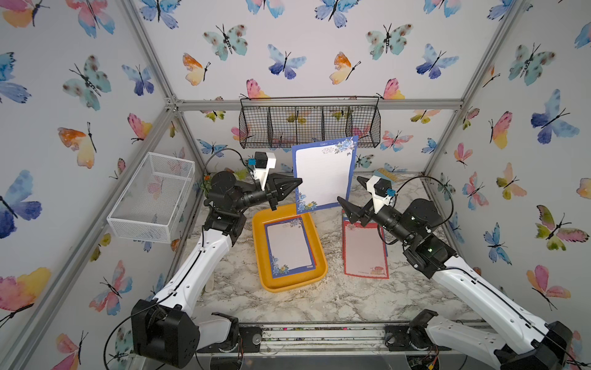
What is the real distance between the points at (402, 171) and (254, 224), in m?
0.85
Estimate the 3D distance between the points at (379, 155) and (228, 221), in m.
0.89
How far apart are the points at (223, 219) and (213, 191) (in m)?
0.08
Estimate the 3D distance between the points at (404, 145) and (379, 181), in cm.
73.1
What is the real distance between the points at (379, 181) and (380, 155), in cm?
71.7
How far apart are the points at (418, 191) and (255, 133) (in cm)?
83.8
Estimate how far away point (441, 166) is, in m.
1.21
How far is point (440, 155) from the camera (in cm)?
114.0
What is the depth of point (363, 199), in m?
1.12
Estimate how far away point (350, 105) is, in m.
0.94
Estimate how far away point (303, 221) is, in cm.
104.7
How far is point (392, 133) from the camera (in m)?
1.10
